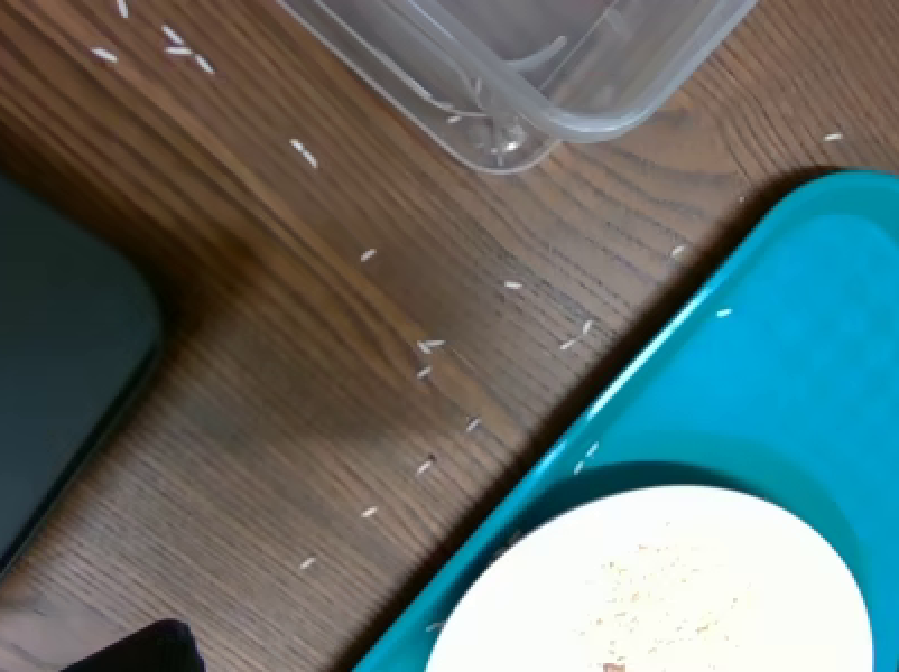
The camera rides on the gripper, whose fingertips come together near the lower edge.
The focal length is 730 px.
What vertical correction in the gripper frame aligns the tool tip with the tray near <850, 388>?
Shift 2.0 inches down.
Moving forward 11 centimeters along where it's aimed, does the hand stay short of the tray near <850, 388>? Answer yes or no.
Yes
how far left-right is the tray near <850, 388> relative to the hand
Close to 4.8 inches to the right.
